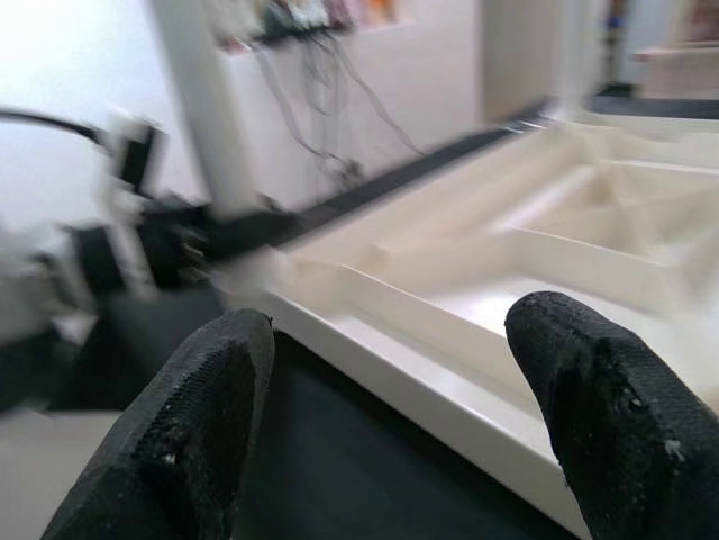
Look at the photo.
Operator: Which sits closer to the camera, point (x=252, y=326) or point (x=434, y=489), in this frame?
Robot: Point (x=252, y=326) is nearer the lens.
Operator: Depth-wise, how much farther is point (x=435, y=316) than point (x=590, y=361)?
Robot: It's 179 millimetres deeper.
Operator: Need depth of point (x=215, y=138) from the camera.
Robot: Somewhere near 274 millimetres.
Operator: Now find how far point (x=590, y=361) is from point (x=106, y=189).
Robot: They're about 267 millimetres apart.
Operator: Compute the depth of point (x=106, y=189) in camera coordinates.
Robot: 259 millimetres or so.
